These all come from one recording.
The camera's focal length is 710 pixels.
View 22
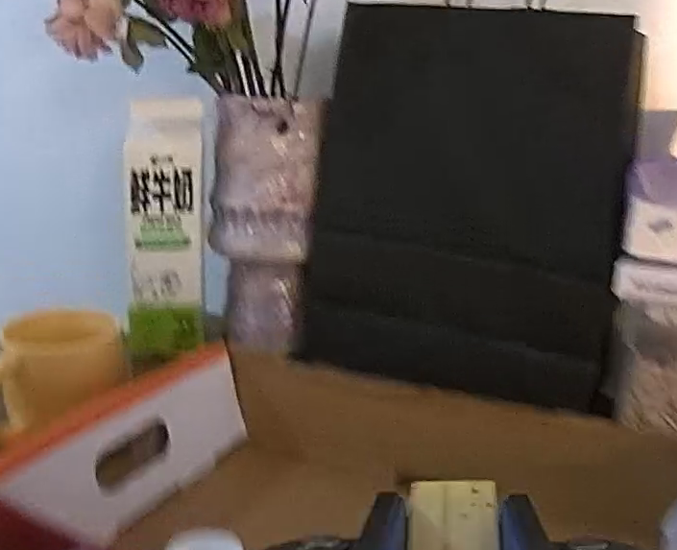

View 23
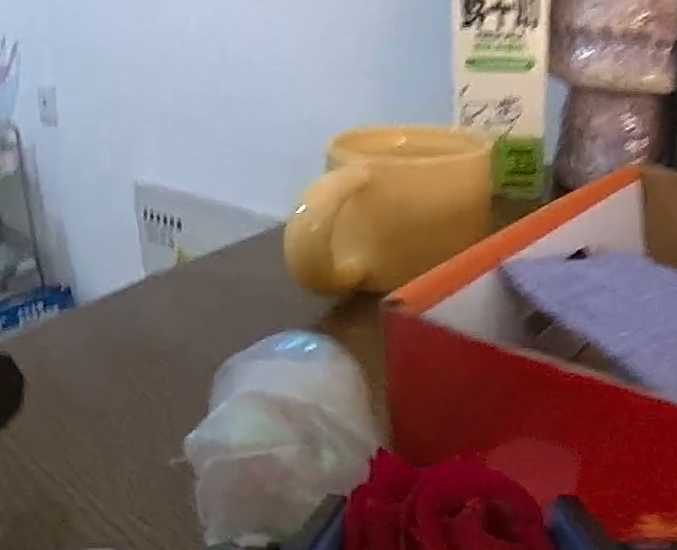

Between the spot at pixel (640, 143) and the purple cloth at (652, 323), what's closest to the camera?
purple cloth at (652, 323)

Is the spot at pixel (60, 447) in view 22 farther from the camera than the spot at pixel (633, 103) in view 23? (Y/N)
N.

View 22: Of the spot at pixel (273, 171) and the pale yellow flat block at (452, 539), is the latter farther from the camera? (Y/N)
N.

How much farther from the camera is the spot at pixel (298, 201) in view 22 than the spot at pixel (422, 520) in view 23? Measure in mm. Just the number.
529

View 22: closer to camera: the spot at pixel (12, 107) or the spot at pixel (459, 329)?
spot at pixel (459, 329)

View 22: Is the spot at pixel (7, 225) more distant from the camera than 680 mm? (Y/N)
Y.

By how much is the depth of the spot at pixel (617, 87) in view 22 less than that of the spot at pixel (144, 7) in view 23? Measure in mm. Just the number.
662

